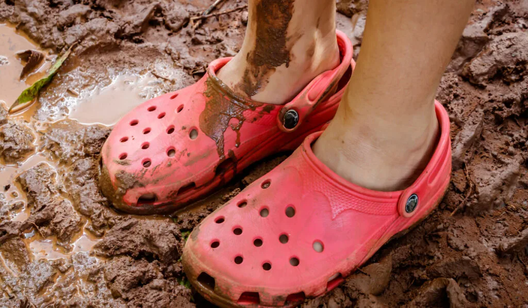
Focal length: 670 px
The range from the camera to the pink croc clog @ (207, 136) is 53.3 centimetres.
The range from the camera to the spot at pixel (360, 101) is 46.0 centimetres.
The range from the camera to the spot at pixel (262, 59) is 51.8 centimetres.
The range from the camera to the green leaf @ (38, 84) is 63.9 centimetres.
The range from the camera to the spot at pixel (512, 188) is 55.6 centimetres.
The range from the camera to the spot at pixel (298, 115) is 53.1 centimetres.
